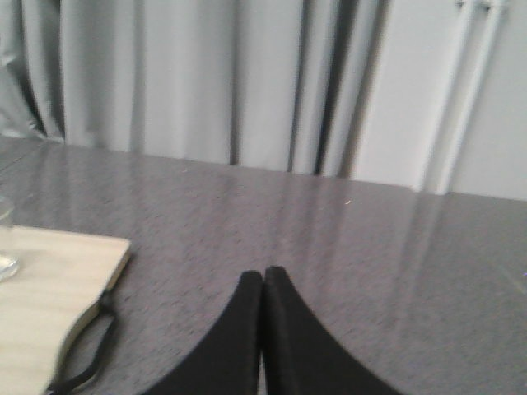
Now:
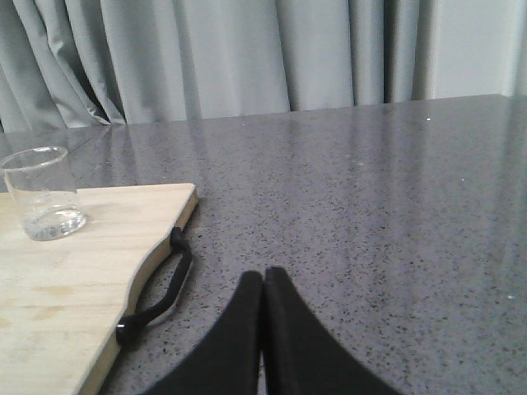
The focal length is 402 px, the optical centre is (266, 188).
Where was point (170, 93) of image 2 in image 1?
[117, 123]
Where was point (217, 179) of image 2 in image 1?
[152, 234]
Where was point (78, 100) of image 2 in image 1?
[19, 112]
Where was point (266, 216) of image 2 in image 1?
[191, 286]
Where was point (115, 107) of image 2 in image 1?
[57, 125]
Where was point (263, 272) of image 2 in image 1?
[181, 349]
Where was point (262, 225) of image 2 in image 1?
[186, 295]
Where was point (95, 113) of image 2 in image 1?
[35, 128]
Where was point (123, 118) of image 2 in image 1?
[62, 137]
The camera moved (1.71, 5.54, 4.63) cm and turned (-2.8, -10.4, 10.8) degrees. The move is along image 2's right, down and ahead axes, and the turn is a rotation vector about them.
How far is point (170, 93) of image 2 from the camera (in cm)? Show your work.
Same point in image 1: (117, 123)
Lens distortion: small
Without the rotation = (117, 123) rotated by (2.8, 10.4, -10.8) degrees = (184, 128)
Parallax in y = 128 − 93 = 35 px
Pixels from centre = 128 − 188 = -60 px
Depth = (focal length × move down − pixels from centre × move ahead) ÷ parallax = (402 × 5.54 − (-60) × 4.63) ÷ 35 = (2227.08 − (-277.8)) ÷ 35 = 2504.88 ÷ 35 = 71.6 cm
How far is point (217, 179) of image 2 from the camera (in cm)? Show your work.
Same point in image 1: (152, 234)
Lens distortion: small
Without the rotation = (152, 234) rotated by (2.8, 10.4, -10.8) degrees = (236, 226)
Parallax in y = 226 − 179 = 47 px
Pixels from centre = 226 − 188 = 38 px
Depth = (focal length × move down − pixels from centre × move ahead) ÷ parallax = (402 × 5.54 − 38 × 4.63) ÷ 47 = (2227.08 − 175.94) ÷ 47 = 2051.14 ÷ 47 = 43.6 cm
